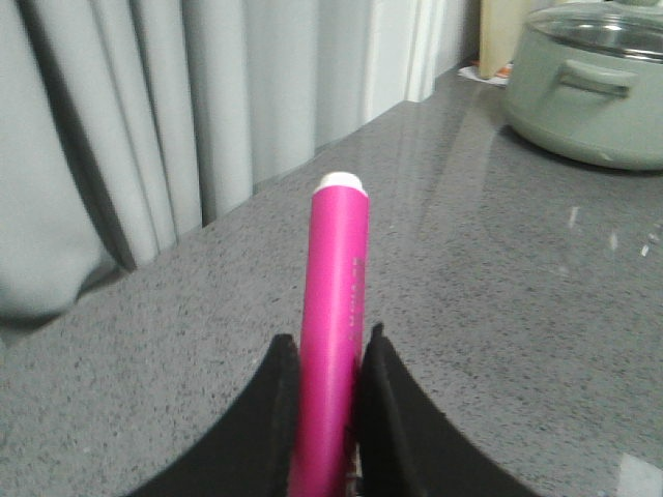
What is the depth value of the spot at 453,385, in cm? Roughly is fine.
33 cm
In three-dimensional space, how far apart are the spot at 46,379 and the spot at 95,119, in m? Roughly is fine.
0.17 m
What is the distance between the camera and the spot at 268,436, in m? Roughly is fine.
0.07 m
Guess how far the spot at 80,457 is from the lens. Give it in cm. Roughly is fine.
27 cm
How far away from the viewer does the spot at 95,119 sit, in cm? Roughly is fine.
36 cm
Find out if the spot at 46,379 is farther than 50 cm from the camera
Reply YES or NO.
NO
